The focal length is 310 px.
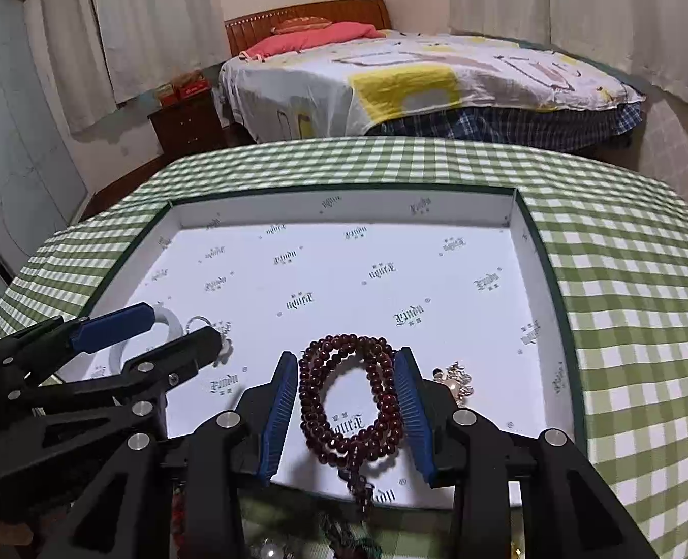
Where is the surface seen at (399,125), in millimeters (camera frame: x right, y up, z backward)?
(92, 260, -476)

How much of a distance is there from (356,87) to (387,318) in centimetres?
40.6

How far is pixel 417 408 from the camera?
3.38 inches

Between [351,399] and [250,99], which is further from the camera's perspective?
[250,99]

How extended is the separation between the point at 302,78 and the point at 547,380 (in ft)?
2.247

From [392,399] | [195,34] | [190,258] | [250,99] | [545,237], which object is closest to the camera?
[392,399]

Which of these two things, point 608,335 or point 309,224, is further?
point 309,224

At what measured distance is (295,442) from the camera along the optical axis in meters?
0.140

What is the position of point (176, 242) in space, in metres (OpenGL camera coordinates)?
(-0.172, 0.038, -0.287)

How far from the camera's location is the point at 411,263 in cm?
21.5

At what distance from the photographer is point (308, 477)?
0.413 feet

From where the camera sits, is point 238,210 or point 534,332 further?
point 238,210

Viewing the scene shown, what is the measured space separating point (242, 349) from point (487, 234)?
0.196m

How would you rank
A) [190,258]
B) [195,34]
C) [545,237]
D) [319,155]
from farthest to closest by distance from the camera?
[195,34]
[319,155]
[190,258]
[545,237]

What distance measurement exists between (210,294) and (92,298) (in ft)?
0.367

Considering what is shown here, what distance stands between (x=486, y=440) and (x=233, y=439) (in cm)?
6.5

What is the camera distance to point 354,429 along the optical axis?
0.142 meters

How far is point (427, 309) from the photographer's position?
186 millimetres

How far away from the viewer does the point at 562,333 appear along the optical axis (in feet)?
0.413

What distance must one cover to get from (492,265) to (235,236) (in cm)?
21.7

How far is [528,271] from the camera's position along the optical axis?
18.0cm

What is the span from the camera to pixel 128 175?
199.2cm

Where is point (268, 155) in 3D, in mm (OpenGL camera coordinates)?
(-120, 197, -457)
